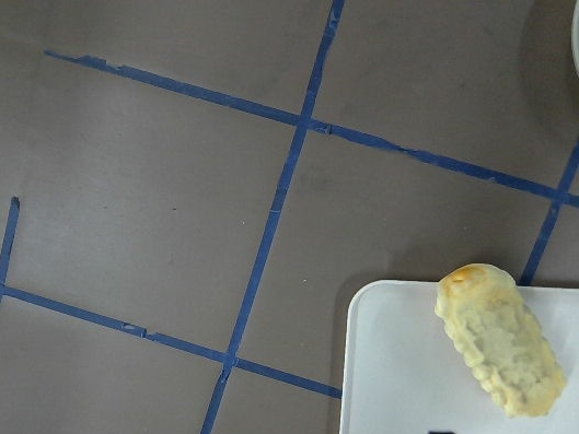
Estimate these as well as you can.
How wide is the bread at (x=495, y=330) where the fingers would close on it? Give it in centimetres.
Around 6.7cm.
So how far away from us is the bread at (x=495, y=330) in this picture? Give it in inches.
Around 16.7in.
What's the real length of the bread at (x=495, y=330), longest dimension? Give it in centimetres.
Around 15.1cm.
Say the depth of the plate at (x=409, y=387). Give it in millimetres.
Around 488mm.
